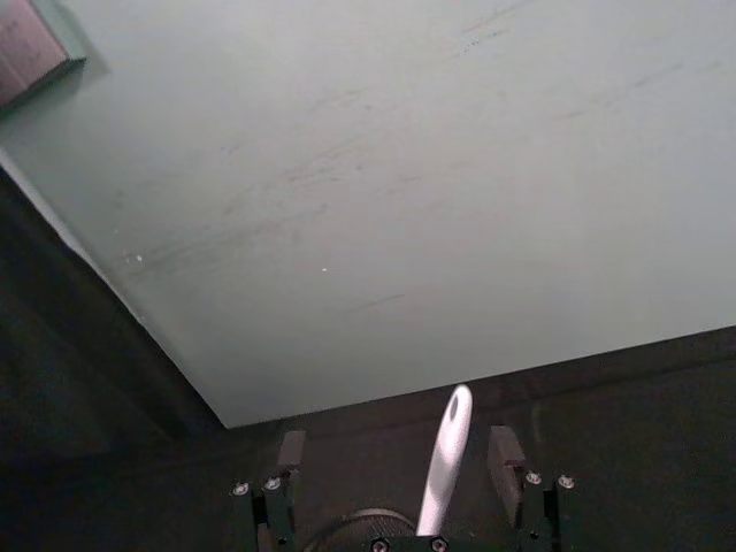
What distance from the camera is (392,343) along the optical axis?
826 mm

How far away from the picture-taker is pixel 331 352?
0.86 m

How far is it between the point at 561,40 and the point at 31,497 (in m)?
0.94

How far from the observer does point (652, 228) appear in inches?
25.40

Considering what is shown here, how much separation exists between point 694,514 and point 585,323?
499mm

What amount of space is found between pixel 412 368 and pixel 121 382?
0.57 m

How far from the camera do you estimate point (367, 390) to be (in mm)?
898

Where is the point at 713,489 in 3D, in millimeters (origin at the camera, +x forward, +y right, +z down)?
(282, 217, 133)

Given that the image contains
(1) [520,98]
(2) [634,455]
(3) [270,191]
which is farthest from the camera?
(3) [270,191]

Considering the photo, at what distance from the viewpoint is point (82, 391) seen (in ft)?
2.77

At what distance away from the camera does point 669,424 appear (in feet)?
1.06

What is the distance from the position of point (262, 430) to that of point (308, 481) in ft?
0.37

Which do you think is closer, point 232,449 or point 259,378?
point 232,449

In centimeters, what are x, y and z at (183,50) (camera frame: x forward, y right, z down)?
(62.5, -25.6, -31.6)

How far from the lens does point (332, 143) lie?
0.66m

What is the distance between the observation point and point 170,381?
35.98 inches

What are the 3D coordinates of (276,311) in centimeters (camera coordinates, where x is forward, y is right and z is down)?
(83.4, -16.6, 6.3)

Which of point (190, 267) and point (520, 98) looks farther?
point (190, 267)

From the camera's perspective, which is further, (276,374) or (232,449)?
(276,374)

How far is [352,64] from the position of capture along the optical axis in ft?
1.97

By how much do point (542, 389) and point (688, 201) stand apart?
0.41 meters

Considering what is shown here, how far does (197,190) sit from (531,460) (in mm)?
626

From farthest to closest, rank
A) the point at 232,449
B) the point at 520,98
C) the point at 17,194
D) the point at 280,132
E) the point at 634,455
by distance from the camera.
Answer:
1. the point at 17,194
2. the point at 280,132
3. the point at 520,98
4. the point at 232,449
5. the point at 634,455
